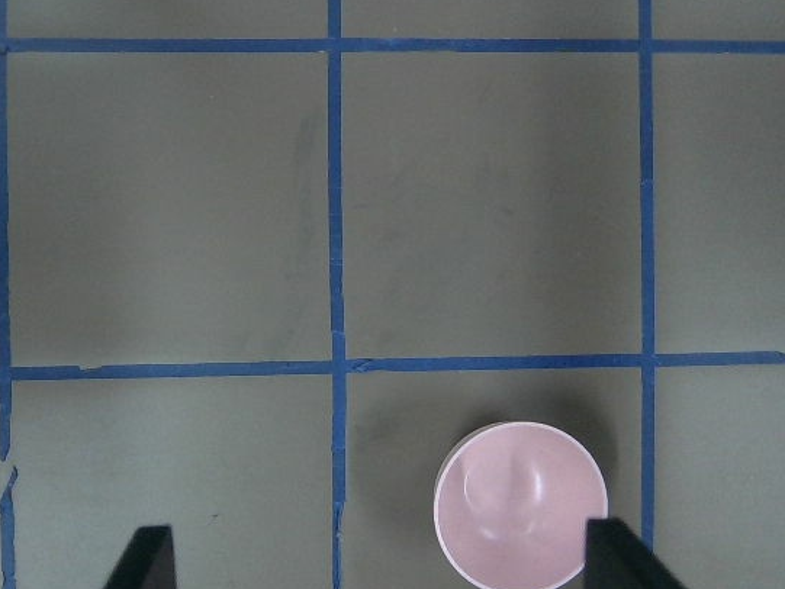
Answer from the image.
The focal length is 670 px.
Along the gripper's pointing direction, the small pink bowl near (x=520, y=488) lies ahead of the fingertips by 0.33 metres.
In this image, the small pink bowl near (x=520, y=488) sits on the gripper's right.
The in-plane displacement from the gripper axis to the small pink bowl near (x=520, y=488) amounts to 0.13 metres right and 0.12 metres down.
